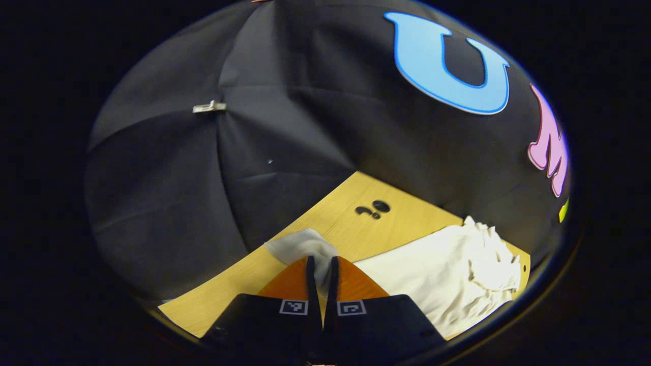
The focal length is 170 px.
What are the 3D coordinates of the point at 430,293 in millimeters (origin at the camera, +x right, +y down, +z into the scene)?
(203, 234, 200)

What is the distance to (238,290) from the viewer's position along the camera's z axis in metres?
0.192

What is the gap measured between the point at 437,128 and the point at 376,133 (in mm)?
164

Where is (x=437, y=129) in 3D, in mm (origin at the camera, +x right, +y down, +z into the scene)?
(261, -151, 291)

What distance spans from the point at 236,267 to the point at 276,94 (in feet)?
1.660

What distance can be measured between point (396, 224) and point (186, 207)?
62.3cm

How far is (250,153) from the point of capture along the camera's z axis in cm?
47.6

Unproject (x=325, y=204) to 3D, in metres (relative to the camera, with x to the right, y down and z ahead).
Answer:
(0.000, 0.050, 0.409)

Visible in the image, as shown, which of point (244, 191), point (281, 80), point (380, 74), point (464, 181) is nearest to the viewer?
point (380, 74)

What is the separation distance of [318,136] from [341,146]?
0.078 meters

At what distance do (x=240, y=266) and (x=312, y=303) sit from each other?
244 millimetres

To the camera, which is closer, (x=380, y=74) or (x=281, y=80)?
(x=380, y=74)

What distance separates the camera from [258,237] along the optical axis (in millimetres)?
624

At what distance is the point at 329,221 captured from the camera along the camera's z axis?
36.2cm

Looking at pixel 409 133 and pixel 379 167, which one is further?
pixel 379 167

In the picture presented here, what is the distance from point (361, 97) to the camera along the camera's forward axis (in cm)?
33.8

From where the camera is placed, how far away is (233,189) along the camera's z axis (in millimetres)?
493

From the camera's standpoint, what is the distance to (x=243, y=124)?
0.414 m

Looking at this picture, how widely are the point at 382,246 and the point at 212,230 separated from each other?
55.7 cm

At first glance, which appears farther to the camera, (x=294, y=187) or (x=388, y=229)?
(x=294, y=187)

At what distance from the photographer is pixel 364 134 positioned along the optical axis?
413 mm

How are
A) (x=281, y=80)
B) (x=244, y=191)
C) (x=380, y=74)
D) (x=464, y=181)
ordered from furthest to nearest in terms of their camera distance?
(x=244, y=191) → (x=281, y=80) → (x=464, y=181) → (x=380, y=74)

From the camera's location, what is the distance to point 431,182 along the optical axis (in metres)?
0.398
